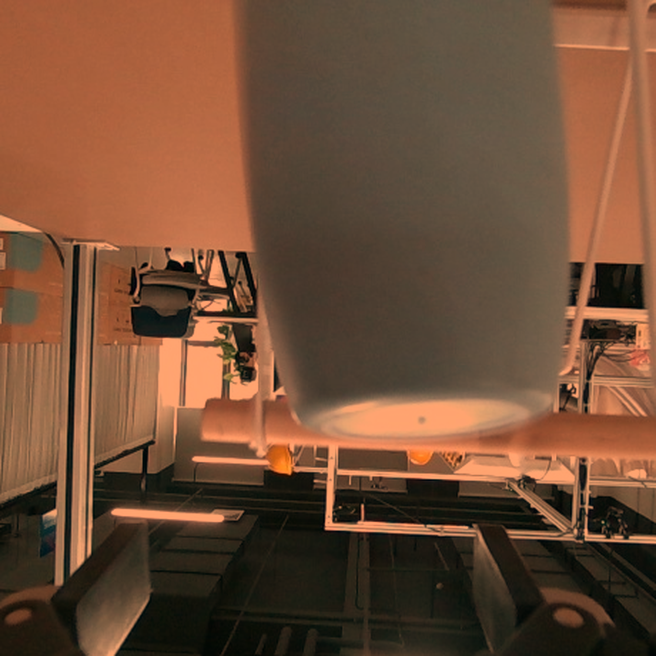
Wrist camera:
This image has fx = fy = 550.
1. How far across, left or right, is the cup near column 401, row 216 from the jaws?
Right by 1.9cm.
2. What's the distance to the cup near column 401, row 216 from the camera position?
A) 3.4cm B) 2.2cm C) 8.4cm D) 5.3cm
C
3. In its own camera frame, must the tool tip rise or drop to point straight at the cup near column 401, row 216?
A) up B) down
A
